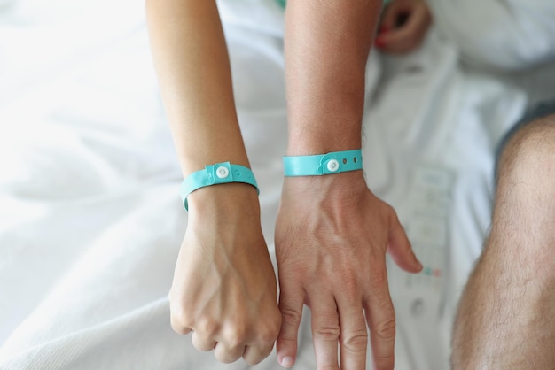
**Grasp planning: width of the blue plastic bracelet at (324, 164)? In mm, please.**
16 mm.

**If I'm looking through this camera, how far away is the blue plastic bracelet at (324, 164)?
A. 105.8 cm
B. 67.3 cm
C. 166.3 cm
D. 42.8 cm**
B. 67.3 cm

